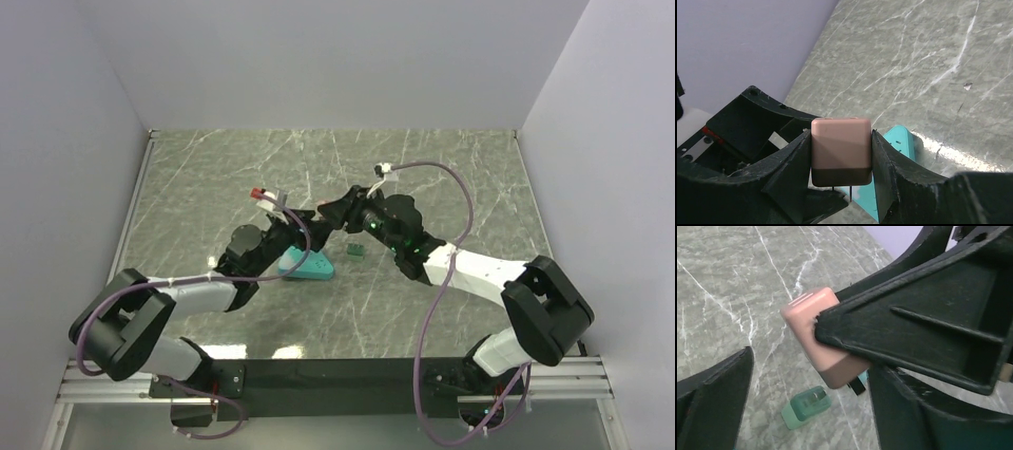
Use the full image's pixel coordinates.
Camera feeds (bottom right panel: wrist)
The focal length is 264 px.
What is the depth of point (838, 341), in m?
0.113
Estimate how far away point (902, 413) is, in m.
0.086
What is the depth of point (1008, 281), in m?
0.111
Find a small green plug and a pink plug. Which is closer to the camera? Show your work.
Small green plug: pixel (805, 407), depth ≈ 27.0 cm
Pink plug: pixel (819, 353), depth ≈ 11.8 cm
Depths: 11.8 < 27.0
Closer to the camera: pink plug
